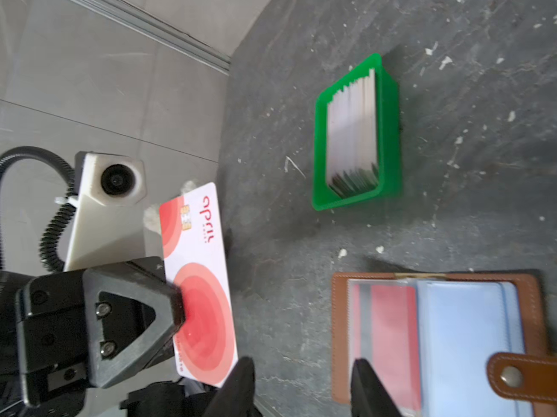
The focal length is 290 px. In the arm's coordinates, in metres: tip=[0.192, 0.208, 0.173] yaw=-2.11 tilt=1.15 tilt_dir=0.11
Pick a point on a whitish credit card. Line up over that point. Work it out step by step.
Whitish credit card: pixel (204, 297)
Spot straight below the gripper: (496, 343)
Offset right in the picture ≈ -0.054 m
Offset up in the picture ≈ 0.025 m
Picture right, in the arm's axes = (cos(yaw), sin(yaw)) = (cos(-2.11), sin(-2.11)) = (-0.513, -0.858)
Picture up, in the arm's axes = (-sin(yaw), cos(yaw)) = (0.858, -0.513)
Move = offset right × picture right + offset up × picture up = -0.054 × (-0.513, -0.858) + 0.025 × (0.858, -0.513) = (0.049, 0.034) m
Target = tip + move = (0.192, 0.208) + (0.049, 0.034) = (0.241, 0.242) m
Length of the move = √(0.049² + 0.034²) = 0.060 m
Lined up to begin with (within 0.02 m)? 0.060 ≥ 0.02, so no
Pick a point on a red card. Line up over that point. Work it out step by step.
Red card: pixel (389, 335)
Spot straight below the gripper: (496, 343)
Offset right in the picture ≈ -0.075 m
Offset up in the picture ≈ 0.001 m
Picture right, in the arm's axes = (cos(yaw), sin(yaw)) = (cos(-2.11), sin(-2.11)) = (-0.513, -0.858)
Picture up, in the arm's axes = (-sin(yaw), cos(yaw)) = (0.858, -0.513)
Move = offset right × picture right + offset up × picture up = -0.075 × (-0.513, -0.858) + 0.001 × (0.858, -0.513) = (0.039, 0.064) m
Target = tip + move = (0.192, 0.208) + (0.039, 0.064) = (0.231, 0.272) m
Length of the move = √(0.039² + 0.064²) = 0.075 m
Lined up to begin with (within 0.02 m)? 0.075 ≥ 0.02, so no
